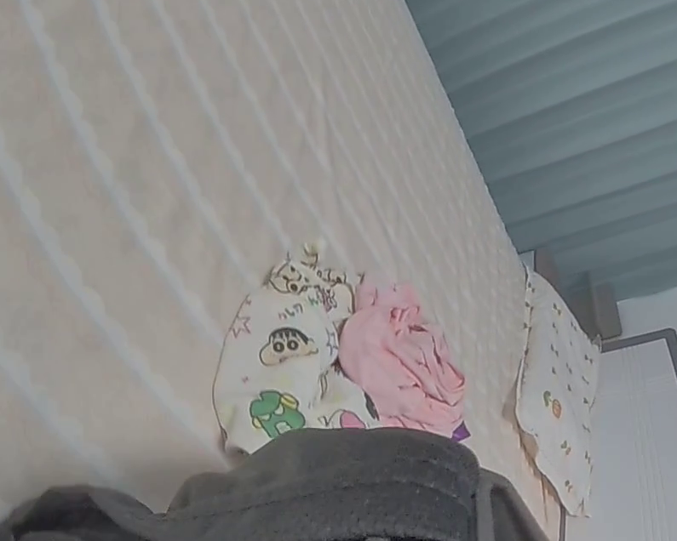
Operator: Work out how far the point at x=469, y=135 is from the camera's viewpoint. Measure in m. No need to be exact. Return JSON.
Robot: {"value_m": 1.6}
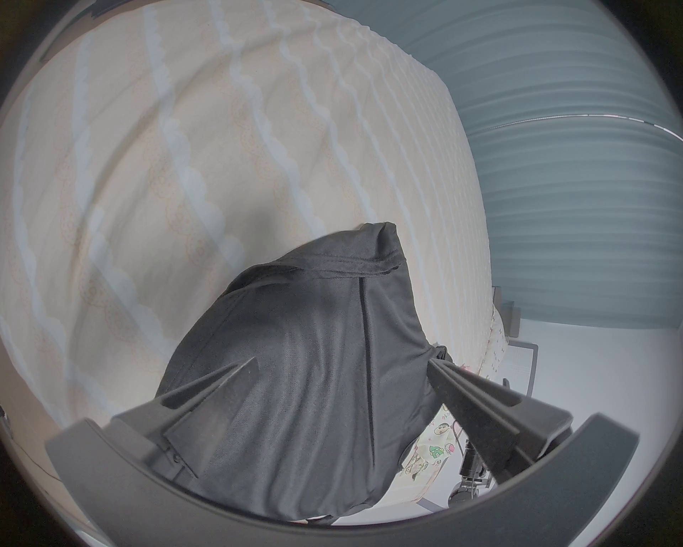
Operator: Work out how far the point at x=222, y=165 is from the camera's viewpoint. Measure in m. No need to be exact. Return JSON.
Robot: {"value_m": 0.1}
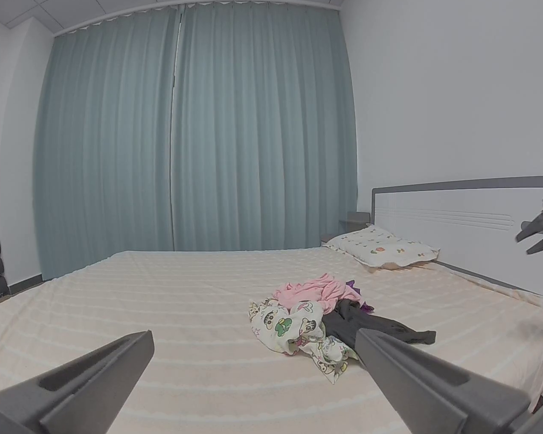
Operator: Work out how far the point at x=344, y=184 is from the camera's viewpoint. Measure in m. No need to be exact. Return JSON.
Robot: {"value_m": 2.0}
